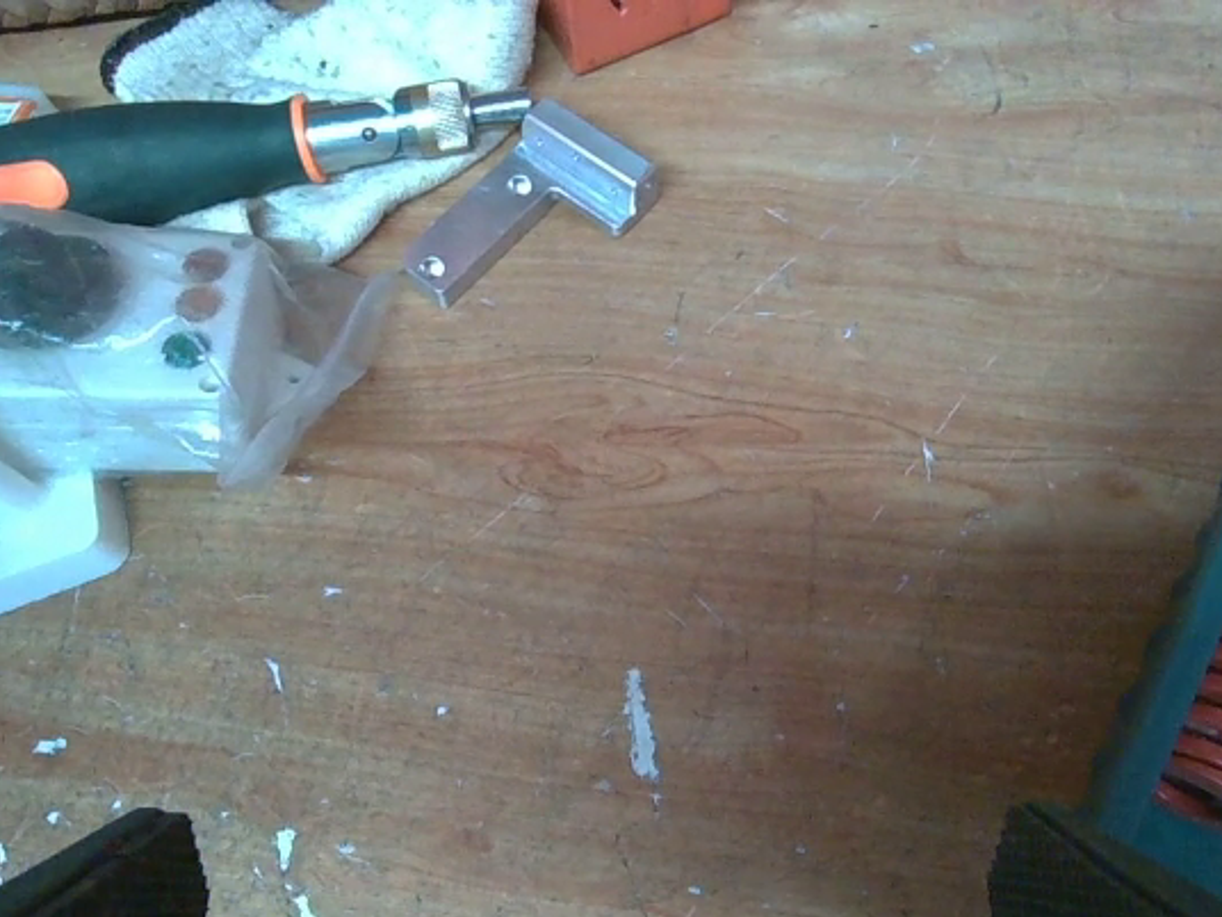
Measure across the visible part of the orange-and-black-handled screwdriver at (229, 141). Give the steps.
Physical span ≈ 2.9 cm
Edges: (227, 101), (234, 201)
Apparent span = sqrt((234 - 227)^2 + (201 - 101)^2) = 100 px
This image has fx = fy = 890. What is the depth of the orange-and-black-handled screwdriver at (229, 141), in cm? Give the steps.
Distance from the camera = focal length * physical span / apparent span = 890 * 2.9 / 100 = 25.8 cm
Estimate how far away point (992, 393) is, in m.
0.24
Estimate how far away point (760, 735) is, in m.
0.21
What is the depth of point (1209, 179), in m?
0.26
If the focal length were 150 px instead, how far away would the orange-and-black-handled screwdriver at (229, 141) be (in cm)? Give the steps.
Distance from the camera = focal length * physical span / apparent span = 150 * 2.9 / 100 = 4.3 cm
